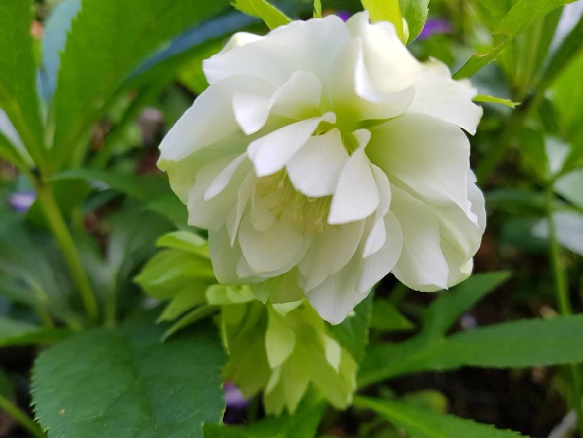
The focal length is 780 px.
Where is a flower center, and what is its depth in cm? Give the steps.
Location: (295, 202)
Edge pixels: (258, 178), (325, 224)
Span in pixels = √((325 − 258)² + (224 − 178)²) = 81 px
True span ≈ 1.7 cm
Distance = focal length × true span / span in pixels = 780 × 1.7 / 81 = 16.4 cm
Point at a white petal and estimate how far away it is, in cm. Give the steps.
Location: (282, 52)
Edge pixels: (205, 72), (348, 35)
Span in pixels = √((348 − 205)² + (72 − 35)²) = 148 px
True span ≈ 2.8 cm
Distance = focal length × true span / span in pixels = 780 × 2.8 / 148 = 14.8 cm
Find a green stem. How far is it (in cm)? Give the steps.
Location: (67, 247)
Edge pixels: (40, 183), (96, 319)
Span in pixels = √((96 − 40)² + (319 − 183)²) = 147 px
True span ≈ 4.9 cm
Distance = focal length × true span / span in pixels = 780 × 4.9 / 147 = 26.0 cm
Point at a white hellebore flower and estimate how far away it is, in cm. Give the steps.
Location: (328, 164)
Edge pixels: (184, 115), (483, 215)
Span in pixels = √((483 − 184)² + (215 − 115)²) = 315 px
True span ≈ 6.2 cm
Distance = focal length × true span / span in pixels = 780 × 6.2 / 315 = 15.4 cm
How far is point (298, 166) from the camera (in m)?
0.148
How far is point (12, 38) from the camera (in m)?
0.207
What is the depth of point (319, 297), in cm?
16.1
